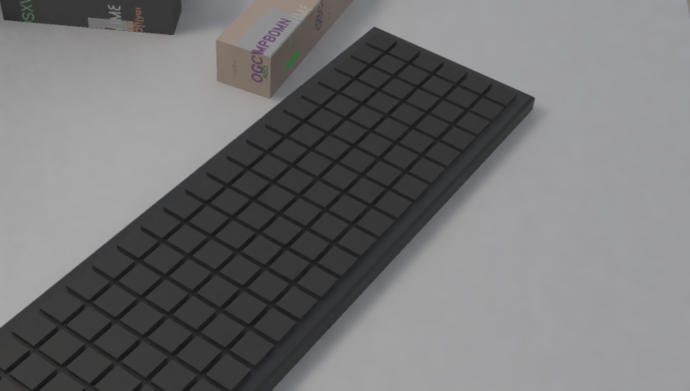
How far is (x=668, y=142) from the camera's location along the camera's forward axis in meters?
0.701

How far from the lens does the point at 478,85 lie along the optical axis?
70.5cm

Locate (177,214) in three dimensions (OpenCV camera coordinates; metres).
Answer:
(-0.095, 0.011, 0.600)

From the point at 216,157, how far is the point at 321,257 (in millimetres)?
103

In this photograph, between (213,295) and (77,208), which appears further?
(77,208)

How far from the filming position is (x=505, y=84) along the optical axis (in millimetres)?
737

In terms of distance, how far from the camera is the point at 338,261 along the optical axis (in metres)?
0.581

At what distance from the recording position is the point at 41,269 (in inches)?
23.08

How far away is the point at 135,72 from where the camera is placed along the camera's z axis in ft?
2.364

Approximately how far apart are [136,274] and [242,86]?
0.190 meters

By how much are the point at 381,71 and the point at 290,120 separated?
0.083m

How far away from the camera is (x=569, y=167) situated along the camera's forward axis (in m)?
0.677

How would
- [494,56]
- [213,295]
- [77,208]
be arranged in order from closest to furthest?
[213,295] < [77,208] < [494,56]

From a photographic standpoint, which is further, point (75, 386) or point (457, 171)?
point (457, 171)

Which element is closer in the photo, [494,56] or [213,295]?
[213,295]

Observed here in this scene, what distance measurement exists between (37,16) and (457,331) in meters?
0.387

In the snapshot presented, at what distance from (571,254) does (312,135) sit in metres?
0.173

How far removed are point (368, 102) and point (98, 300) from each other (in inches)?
8.99

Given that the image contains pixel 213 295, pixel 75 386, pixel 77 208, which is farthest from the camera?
pixel 77 208

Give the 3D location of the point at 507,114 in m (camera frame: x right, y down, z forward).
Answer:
(0.106, -0.053, 0.690)

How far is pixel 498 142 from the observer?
68.0 cm

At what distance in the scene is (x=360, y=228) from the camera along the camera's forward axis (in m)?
0.603

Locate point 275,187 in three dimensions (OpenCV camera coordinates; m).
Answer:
(-0.041, -0.005, 0.621)
